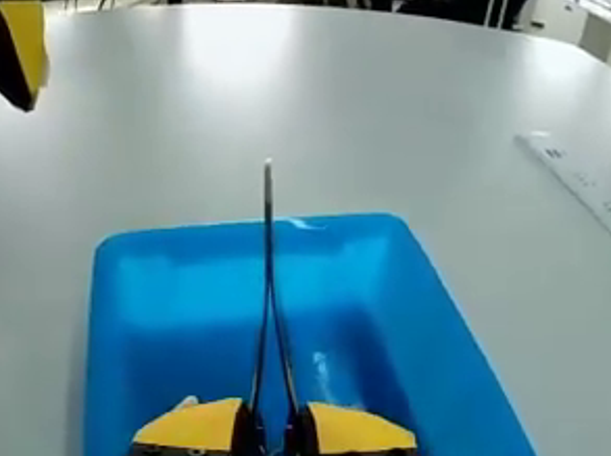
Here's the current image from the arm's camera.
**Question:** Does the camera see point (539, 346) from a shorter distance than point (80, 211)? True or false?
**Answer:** true

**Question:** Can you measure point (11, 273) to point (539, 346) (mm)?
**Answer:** 276mm

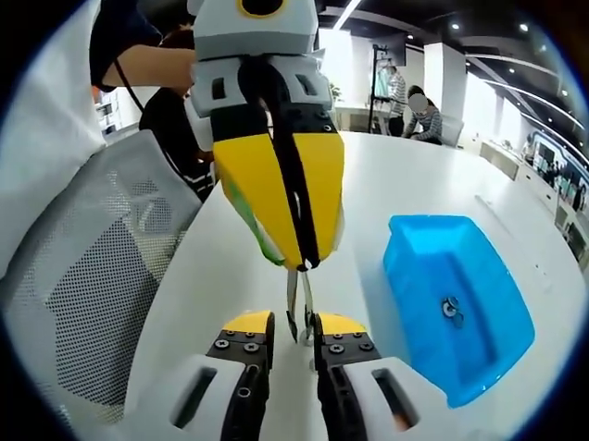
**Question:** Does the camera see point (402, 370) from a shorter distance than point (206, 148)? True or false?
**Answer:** true

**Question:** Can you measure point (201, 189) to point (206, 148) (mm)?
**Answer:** 686mm

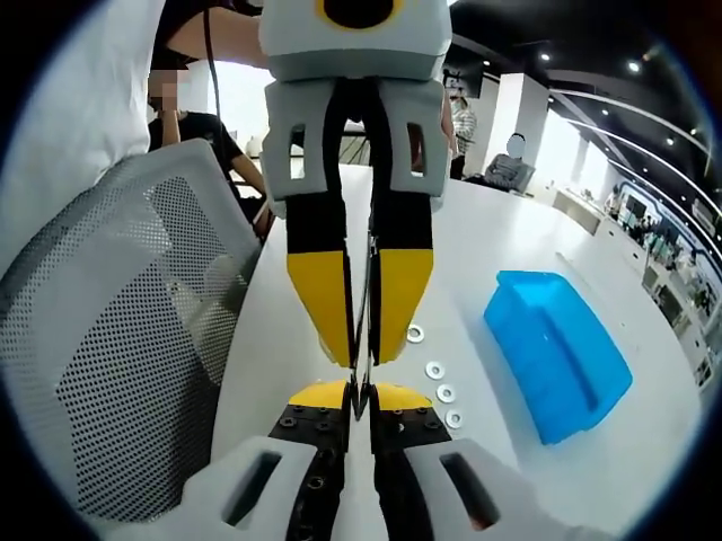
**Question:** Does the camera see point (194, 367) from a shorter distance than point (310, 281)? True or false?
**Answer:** false

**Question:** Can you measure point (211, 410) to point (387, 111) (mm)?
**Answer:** 231mm

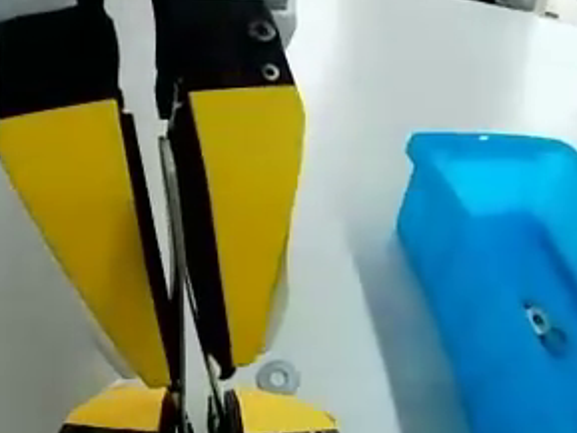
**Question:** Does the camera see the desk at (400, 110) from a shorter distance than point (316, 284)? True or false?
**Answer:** false

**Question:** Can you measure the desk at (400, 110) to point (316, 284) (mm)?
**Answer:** 190mm

